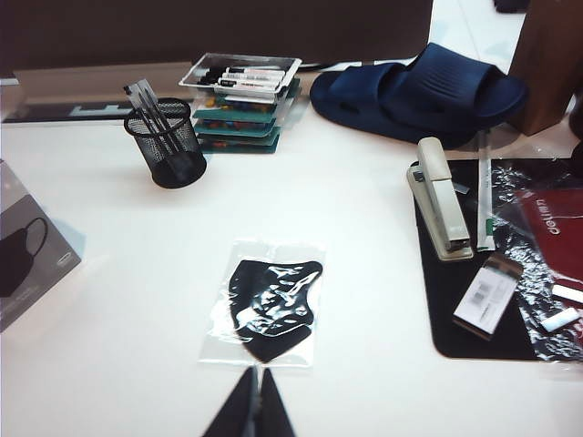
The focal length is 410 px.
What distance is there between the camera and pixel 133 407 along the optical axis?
0.403m

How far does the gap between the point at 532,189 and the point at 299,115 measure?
37.3 centimetres

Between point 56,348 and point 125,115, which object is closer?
point 56,348

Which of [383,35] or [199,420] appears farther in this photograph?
[383,35]

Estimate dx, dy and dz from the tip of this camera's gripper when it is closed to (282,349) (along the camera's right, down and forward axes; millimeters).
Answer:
(-5, 99, 331)

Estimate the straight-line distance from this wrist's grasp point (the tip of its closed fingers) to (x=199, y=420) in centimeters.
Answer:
34.1

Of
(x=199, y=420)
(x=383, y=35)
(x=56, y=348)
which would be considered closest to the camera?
(x=199, y=420)

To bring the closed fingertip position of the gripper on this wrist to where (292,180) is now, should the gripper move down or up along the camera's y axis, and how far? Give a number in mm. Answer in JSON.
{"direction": "up", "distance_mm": 90}

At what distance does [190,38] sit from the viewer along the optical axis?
0.761m

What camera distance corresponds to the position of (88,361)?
1.444 feet

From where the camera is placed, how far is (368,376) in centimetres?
40.0

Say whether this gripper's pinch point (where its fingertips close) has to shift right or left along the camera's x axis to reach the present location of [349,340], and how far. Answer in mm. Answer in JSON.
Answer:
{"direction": "right", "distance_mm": 63}

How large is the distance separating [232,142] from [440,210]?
1.122ft

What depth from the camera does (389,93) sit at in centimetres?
60.6

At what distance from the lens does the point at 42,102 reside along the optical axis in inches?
32.82

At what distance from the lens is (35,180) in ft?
2.165

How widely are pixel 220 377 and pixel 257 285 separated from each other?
109 mm

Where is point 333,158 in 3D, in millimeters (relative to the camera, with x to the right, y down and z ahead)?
(56, -88, 621)

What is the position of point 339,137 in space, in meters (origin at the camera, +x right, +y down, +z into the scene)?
(0.068, -0.127, 0.657)

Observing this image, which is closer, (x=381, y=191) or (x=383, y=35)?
(x=381, y=191)

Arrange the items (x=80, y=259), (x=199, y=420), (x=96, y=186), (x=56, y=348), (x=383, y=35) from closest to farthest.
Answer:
1. (x=199, y=420)
2. (x=56, y=348)
3. (x=80, y=259)
4. (x=96, y=186)
5. (x=383, y=35)

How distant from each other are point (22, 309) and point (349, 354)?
38.3cm

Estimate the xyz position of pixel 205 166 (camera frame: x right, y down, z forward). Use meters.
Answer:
(-0.140, -0.079, 0.636)

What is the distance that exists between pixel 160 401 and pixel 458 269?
34.2cm

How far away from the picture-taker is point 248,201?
0.578 meters

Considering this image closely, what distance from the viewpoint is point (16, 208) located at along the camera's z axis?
17.83 inches

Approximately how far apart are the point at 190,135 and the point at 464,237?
15.16 inches
